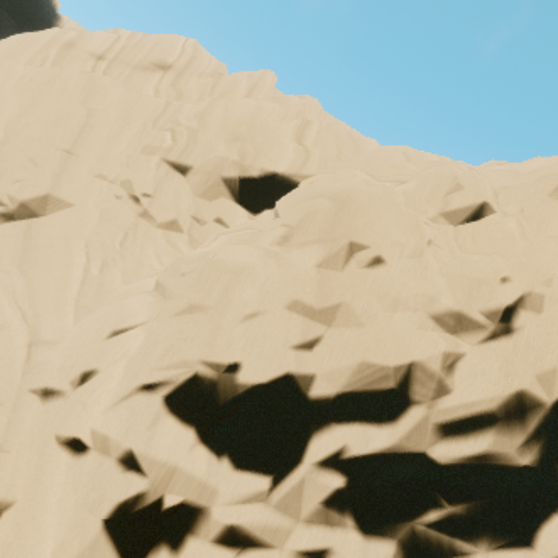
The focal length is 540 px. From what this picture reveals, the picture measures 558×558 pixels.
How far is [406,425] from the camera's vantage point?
1148 cm

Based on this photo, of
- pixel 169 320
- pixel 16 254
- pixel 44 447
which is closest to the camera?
pixel 44 447

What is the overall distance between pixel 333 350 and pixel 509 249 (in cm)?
566

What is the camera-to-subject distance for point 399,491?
11930 mm

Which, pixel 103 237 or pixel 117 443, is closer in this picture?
pixel 117 443

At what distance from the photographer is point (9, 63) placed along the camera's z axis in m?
24.1

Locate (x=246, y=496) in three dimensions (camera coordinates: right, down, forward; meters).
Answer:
(-0.54, 4.08, 11.72)

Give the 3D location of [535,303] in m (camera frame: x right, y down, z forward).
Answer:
(5.97, 0.55, 12.27)

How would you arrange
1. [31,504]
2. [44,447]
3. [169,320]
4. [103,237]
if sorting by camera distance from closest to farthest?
[31,504] → [44,447] → [169,320] → [103,237]

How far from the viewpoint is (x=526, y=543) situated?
38.9ft

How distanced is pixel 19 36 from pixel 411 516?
93.4 ft

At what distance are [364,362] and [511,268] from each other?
4320 millimetres

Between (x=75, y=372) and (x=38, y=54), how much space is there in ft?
69.1

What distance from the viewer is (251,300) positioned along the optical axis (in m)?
12.3

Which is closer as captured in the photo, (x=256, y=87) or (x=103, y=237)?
(x=103, y=237)

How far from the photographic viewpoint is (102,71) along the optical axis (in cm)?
2748

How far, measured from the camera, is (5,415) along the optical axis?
11583 millimetres

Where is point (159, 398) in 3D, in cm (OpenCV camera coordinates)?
(-228, 224, 1184)

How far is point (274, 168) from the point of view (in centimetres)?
1986

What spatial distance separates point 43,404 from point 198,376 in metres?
3.08

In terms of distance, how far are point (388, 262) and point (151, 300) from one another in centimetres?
560

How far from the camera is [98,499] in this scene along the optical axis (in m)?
11.1

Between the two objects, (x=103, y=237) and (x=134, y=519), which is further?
(x=103, y=237)
